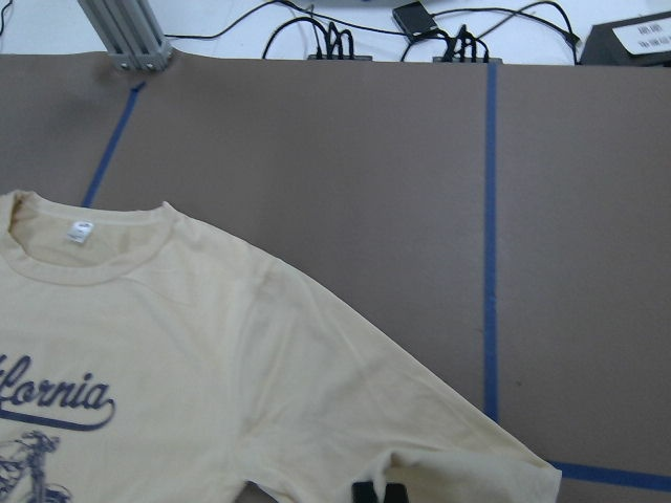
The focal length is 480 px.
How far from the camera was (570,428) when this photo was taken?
1.151ft

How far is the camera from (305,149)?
0.500 m

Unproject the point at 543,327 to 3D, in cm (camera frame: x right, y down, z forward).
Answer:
(16.5, 6.2, 38.8)

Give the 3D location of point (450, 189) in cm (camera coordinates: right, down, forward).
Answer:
(10.7, -5.8, 45.9)

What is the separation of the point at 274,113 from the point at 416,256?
23.0 centimetres

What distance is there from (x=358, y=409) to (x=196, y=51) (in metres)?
0.619

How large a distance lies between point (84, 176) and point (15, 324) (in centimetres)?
16.5

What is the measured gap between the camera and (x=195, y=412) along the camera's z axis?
0.384m

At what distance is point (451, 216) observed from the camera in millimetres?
444

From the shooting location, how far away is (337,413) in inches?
14.66

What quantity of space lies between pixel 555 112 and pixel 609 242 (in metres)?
0.152

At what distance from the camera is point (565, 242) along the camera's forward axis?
0.421 meters

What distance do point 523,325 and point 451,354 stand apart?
0.064 m

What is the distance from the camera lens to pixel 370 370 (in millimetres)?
385

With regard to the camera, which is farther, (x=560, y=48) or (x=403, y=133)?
(x=560, y=48)

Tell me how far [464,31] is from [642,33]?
0.225 m

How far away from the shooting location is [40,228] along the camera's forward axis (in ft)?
1.589

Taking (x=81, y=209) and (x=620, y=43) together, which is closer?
(x=81, y=209)

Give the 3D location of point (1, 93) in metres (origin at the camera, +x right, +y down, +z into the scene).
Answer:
(-0.409, -0.191, 0.588)

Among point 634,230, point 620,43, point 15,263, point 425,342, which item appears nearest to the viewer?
point 425,342

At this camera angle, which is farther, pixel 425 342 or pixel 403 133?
pixel 403 133

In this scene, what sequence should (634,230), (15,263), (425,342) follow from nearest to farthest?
(425,342)
(634,230)
(15,263)

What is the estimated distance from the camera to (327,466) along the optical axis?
355 mm
